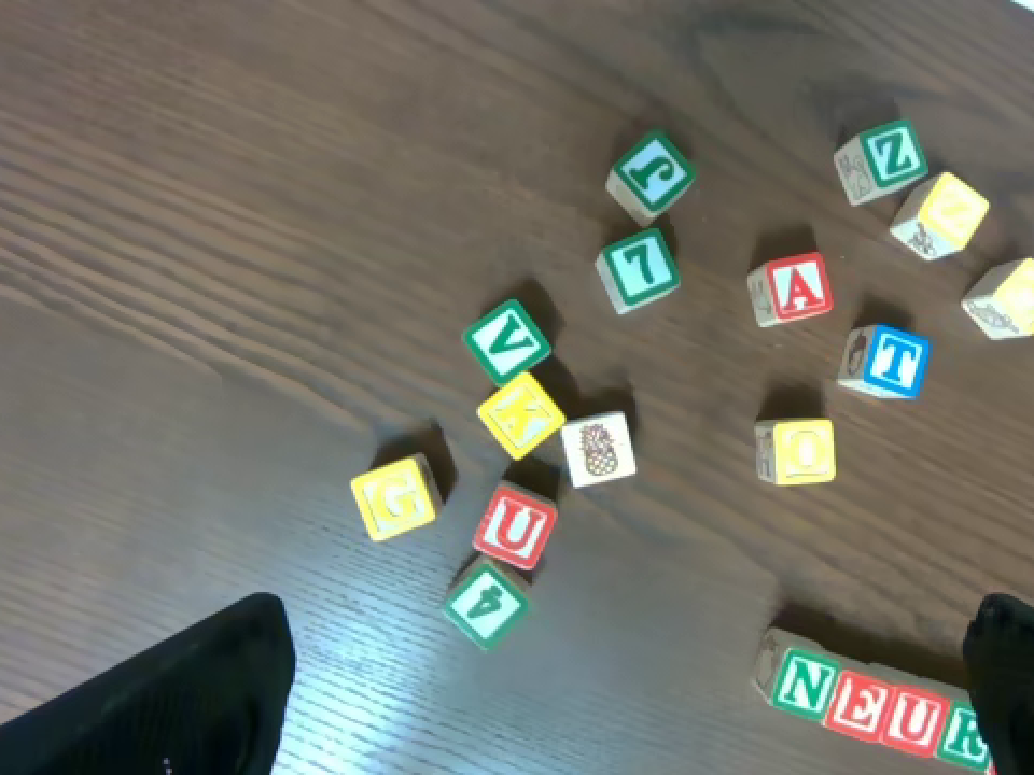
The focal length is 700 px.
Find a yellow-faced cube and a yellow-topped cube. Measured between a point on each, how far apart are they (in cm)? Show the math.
Yellow-faced cube: at (793, 440), depth ≈ 33.7 cm
Yellow-topped cube: at (946, 207), depth ≈ 35.0 cm
Gap across the image ≈ 14.1 cm
Depth gap = 35.0 - 33.7 = 1.3 cm
Total distance = √(gap across the image² + depth gap²) = √(14.1² + 1.3²) = 14.2 cm
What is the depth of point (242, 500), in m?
0.332
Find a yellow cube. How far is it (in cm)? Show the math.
Pixel: (520, 412)
Edges: (500, 389), (541, 441)
Size in the image = √((541 - 500)² + (441 - 389)²) = 66 px
Real size ≈ 3.0 cm
Distance = focal length · real size / size in the image = 700 · 3.0 / 66 = 31.8 cm
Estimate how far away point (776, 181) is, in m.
0.371
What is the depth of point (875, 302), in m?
0.376
